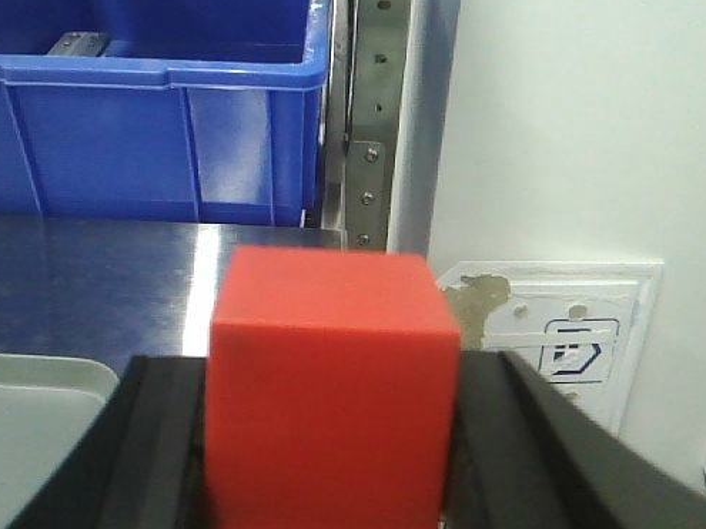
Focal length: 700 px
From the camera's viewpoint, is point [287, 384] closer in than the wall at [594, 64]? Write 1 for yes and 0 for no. 1
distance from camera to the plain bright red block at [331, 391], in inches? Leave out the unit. 3.7
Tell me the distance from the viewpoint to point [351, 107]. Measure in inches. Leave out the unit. 25.7
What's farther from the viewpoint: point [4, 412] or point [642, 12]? point [642, 12]
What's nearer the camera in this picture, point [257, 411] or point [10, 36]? point [257, 411]
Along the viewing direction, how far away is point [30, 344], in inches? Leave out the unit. 17.4
